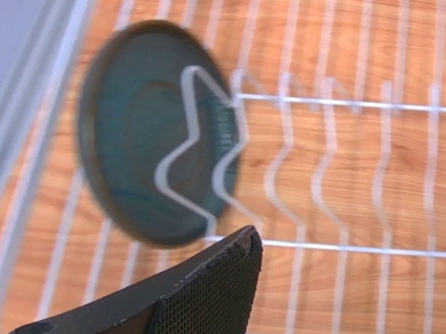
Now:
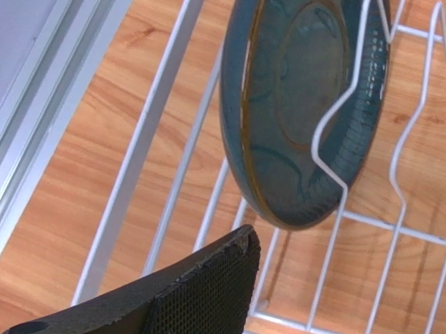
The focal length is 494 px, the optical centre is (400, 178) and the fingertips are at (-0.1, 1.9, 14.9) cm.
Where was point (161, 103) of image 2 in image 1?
[37, 180]
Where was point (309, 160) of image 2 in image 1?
[162, 196]
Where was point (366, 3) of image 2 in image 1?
[187, 78]
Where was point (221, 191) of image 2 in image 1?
[107, 243]
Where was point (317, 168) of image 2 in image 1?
[178, 204]
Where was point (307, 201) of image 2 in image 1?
[180, 230]
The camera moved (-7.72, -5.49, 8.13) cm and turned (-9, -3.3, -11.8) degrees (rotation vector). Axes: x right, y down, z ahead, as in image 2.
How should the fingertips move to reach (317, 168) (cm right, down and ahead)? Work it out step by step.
In image 1: (178, 204)
Lens distortion: small
Without the rotation = (178, 204) rotated by (9, 3.3, 11.8) degrees = (216, 84)
Parallax in x = 216 − 317 = -101 px
Pixels from centre = 216 − 400 = -184 px
Depth = (focal length × move right − pixels from centre × move ahead) ÷ parallax = (494 × (-7.72) − (-184) × 8.13) ÷ (-101) = (-3813.68 − (-1495.92)) ÷ (-101) = -2317.76 ÷ (-101) = 22.9 cm
Right of the camera = (x − centre x) × depth ÷ focal length = (317 − 400) × 22.9 ÷ 494 = -3.8 cm
Down from the camera = (y − centre y) × depth ÷ focal length = (168 − 178) × 22.9 ÷ 494 = -0.5 cm
Offset = (right, down, depth) − fingertips = (-3.8, -0.5, 22.9) − (-0.1, 1.9, 14.9) = (-3.7, -2.4, 8.0) cm
If I closed now, would that point be between the fingertips? no
